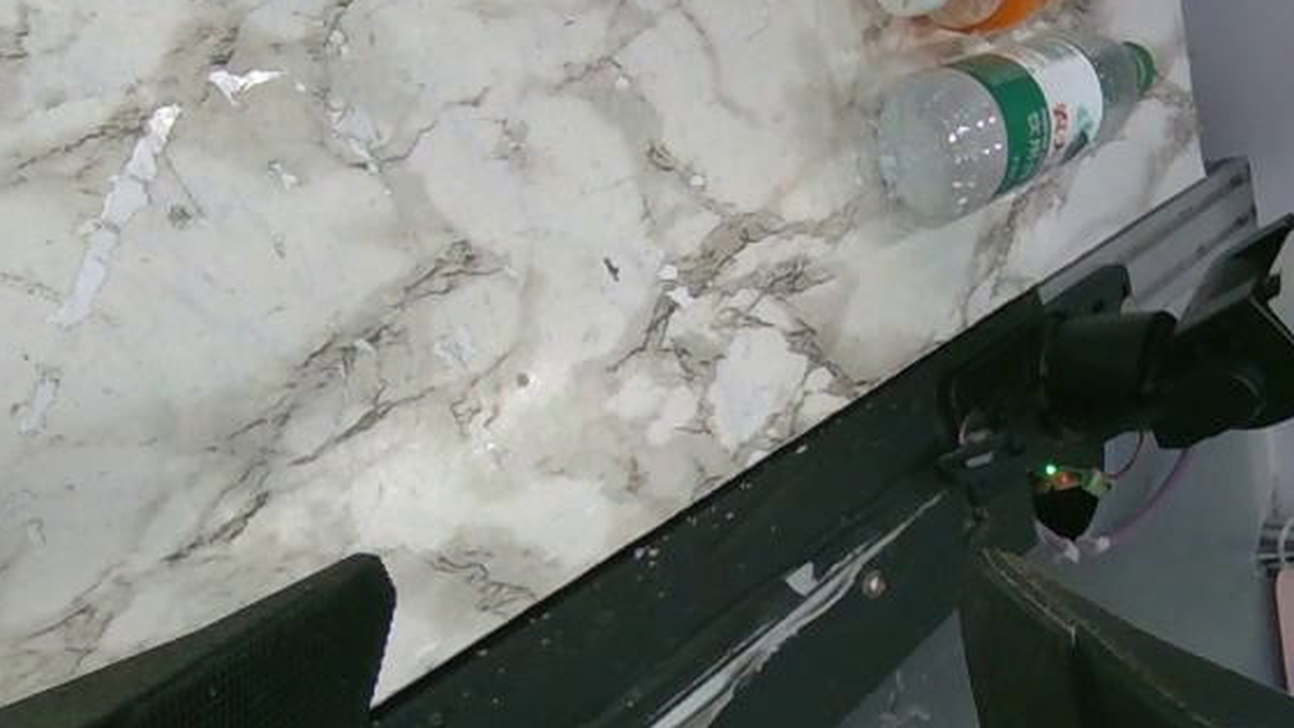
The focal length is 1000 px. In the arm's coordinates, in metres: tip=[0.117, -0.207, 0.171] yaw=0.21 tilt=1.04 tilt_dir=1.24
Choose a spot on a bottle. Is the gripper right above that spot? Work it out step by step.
Bottle: pixel (987, 121)
Spot straight below the gripper: (280, 496)
Gap right in the picture: about 0.254 m
Gap up in the picture: about 0.137 m
Picture right, in the arm's axes = (cos(yaw), sin(yaw)) = (cos(0.21), sin(0.21)) = (0.978, 0.208)
Picture up, in the arm's axes = (-sin(yaw), cos(yaw)) = (-0.208, 0.978)
Move = gap right * picture right + gap up * picture up = 0.254 * (0.978, 0.208) + 0.137 * (-0.208, 0.978) = (0.220, 0.187) m
New position = tip + move = (0.117, -0.207) + (0.220, 0.187) = (0.337, -0.020) m
Distance to move = sqrt(0.220^2 + 0.187^2) = 0.289 m
Lined up (within 0.02 m)? 0.289 >= 0.02, so no
